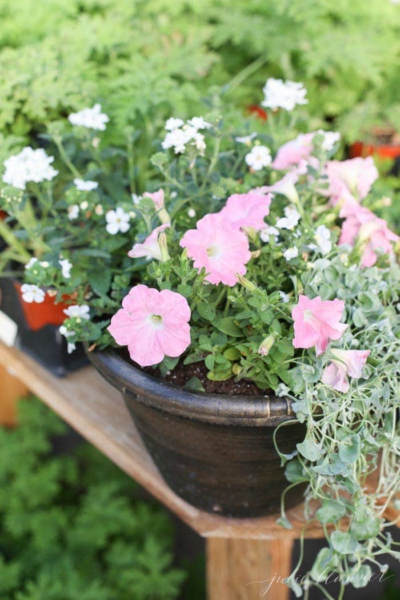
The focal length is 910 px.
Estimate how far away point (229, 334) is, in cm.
75.6
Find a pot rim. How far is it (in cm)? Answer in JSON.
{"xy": [190, 398], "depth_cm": 74.1}
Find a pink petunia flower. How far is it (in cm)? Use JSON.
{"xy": [152, 324], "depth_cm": 72.5}
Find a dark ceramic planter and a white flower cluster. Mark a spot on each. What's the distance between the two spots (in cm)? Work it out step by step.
Dark ceramic planter: at (210, 441), depth ~ 77.4 cm
White flower cluster: at (185, 134), depth ~ 82.0 cm
Difference across the image ~ 27.1 cm
Depth difference = 82.0 - 77.4 = 4.6 cm
Straight-line distance = sqrt(difference across the image**2 + depth difference**2) = sqrt(27.1**2 + 4.6**2) = 27.5 cm
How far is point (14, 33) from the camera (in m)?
1.138
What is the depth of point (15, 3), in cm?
114.1
